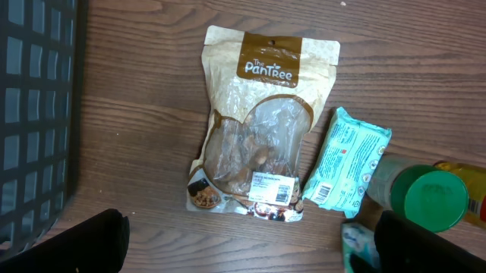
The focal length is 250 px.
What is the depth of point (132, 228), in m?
0.33
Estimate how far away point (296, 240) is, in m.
0.34
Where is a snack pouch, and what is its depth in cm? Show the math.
Position in the image: (270, 73)
Edge pixels: (250, 214), (272, 36)
Apparent size = sqrt((272 - 250)^2 + (214 - 36)^2) = 179 px
True size ≈ 21.4 cm
Distance = focal length * true size / apparent size = 250 * 21.4 / 179 = 29.9 cm
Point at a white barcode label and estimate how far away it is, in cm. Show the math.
Position in the image: (272, 186)
Edge pixels: (251, 186), (292, 192)
Apparent size = sqrt((292 - 251)^2 + (192 - 186)^2) = 41 px
True size ≈ 4.8 cm
Distance = focal length * true size / apparent size = 250 * 4.8 / 41 = 29.3 cm
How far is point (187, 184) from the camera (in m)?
0.29
